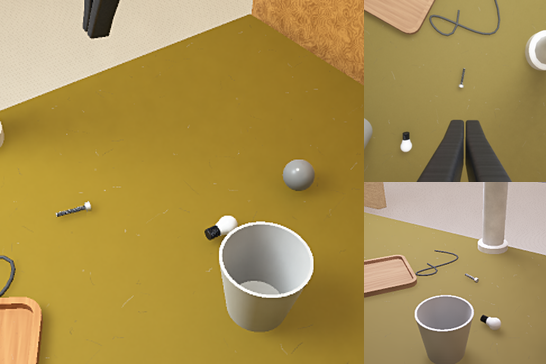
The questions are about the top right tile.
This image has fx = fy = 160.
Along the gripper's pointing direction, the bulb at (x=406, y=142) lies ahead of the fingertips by 20 cm.
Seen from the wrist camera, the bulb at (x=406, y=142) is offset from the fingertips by 12 cm left.
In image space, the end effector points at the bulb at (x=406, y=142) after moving down.
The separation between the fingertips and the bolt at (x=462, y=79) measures 25 cm.
